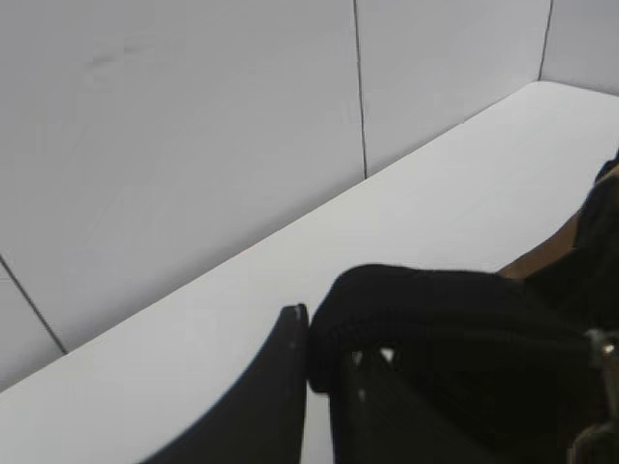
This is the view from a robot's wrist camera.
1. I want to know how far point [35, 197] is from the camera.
37.3 cm.
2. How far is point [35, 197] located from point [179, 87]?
14.5 cm.
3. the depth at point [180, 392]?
38.0 cm.
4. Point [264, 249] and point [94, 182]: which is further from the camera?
Point [264, 249].
